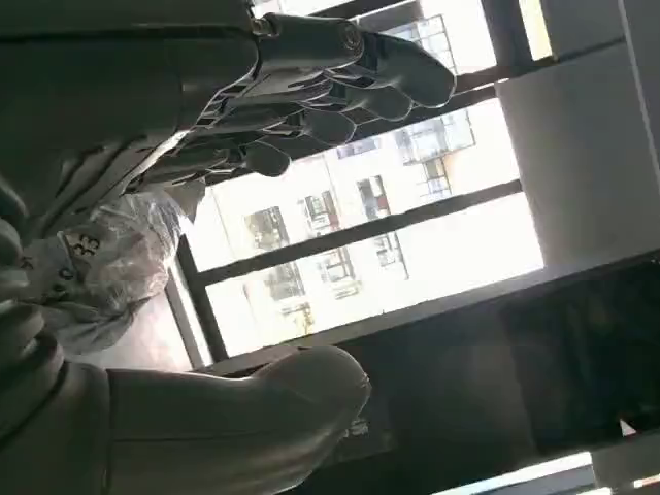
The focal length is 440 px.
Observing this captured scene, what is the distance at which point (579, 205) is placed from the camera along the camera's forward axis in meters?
1.943

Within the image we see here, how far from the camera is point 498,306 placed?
32.0 centimetres

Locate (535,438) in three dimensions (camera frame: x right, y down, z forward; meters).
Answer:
(0.156, 0.145, 0.332)

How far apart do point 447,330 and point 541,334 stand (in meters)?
0.069

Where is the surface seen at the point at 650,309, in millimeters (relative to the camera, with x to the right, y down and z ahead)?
(231, 45, 317)

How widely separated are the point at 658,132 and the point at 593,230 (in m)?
0.490

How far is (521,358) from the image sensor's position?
32.5 cm

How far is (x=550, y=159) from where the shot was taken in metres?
1.954

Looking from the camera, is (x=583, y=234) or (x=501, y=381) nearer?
(x=501, y=381)

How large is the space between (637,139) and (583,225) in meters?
0.441

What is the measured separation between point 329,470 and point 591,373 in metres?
0.210

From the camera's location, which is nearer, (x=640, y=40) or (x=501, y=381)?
(x=501, y=381)

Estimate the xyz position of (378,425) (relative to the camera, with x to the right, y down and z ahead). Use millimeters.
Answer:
(37, 135, 333)

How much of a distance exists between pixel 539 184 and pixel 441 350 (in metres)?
1.874

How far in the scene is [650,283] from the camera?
12.37 inches

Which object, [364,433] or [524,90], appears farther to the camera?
[524,90]

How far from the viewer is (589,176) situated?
193.9cm

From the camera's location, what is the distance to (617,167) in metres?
1.931

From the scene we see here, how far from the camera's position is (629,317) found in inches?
12.52

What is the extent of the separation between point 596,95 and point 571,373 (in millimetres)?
2044

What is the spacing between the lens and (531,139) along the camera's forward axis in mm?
1962
